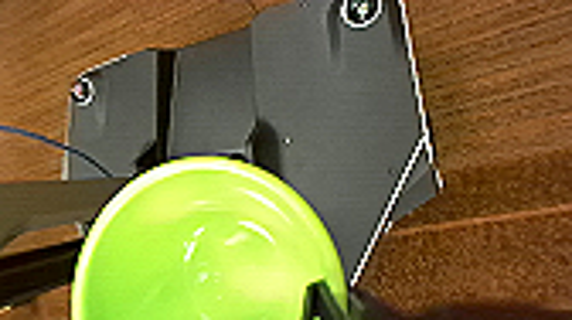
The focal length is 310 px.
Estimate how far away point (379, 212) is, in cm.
38.1
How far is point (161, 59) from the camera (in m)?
0.573
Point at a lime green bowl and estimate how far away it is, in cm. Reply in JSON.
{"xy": [209, 246], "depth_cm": 16.2}
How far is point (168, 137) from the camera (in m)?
0.559
